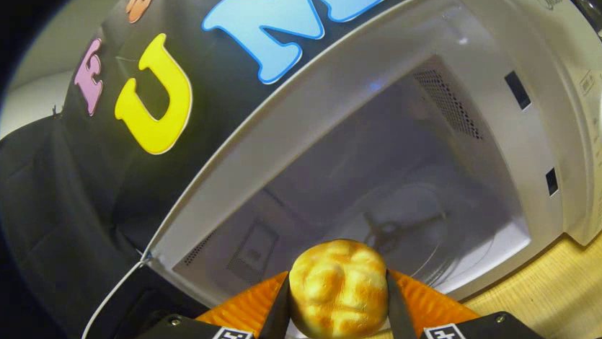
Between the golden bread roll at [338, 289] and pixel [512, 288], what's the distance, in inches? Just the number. 6.4
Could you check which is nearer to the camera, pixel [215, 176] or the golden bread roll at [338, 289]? golden bread roll at [338, 289]
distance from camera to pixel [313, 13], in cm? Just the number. 37.4
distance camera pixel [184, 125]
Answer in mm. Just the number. 509
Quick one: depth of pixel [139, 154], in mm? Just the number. 555
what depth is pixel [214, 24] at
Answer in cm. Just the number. 41.3
